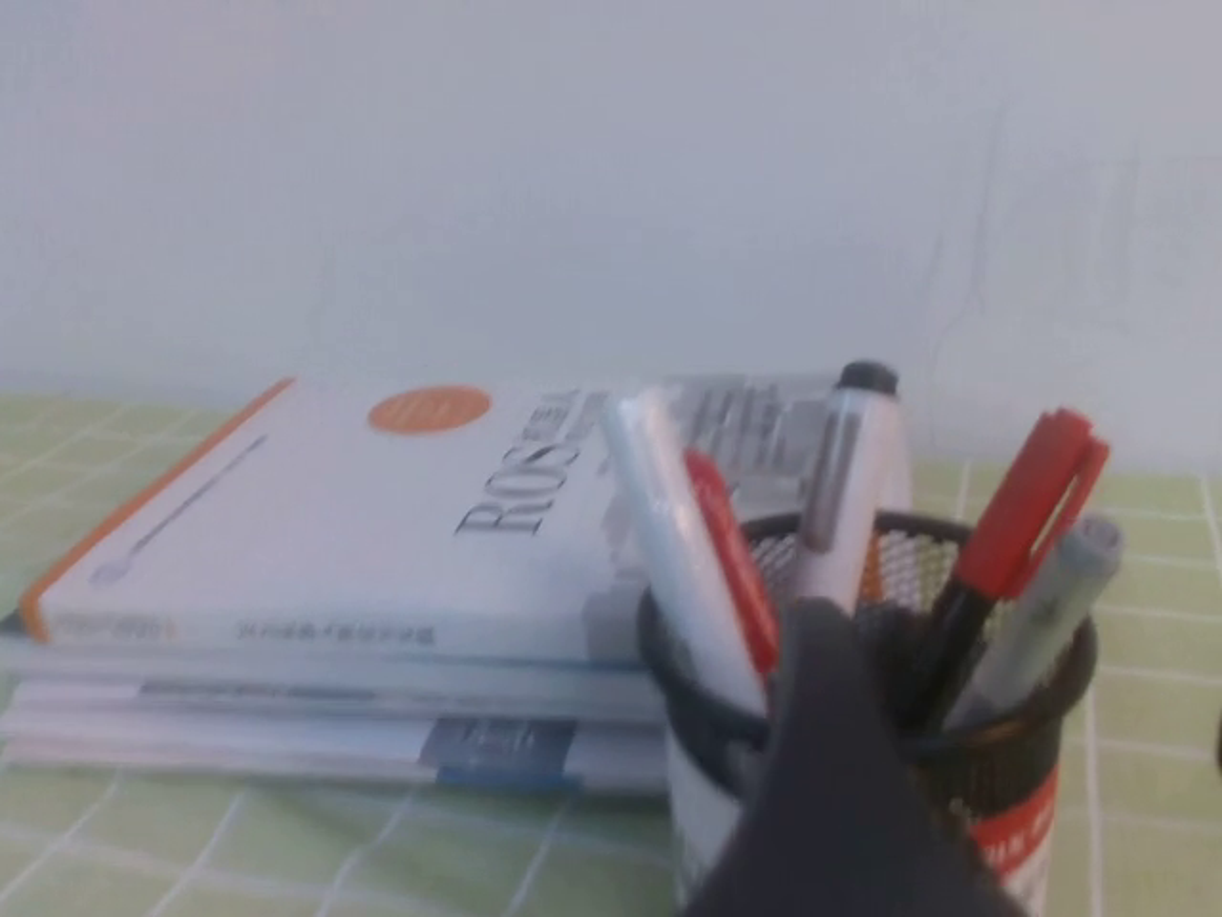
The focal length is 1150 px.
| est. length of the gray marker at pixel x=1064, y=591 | 0.05 m |
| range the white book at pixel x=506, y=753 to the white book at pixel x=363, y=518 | 0.10 m |
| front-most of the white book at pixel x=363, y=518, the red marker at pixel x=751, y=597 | the red marker |
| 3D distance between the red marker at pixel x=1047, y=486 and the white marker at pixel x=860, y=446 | 0.04 m |
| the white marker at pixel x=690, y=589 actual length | 0.06 m |
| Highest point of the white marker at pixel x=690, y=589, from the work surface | 0.15 m |
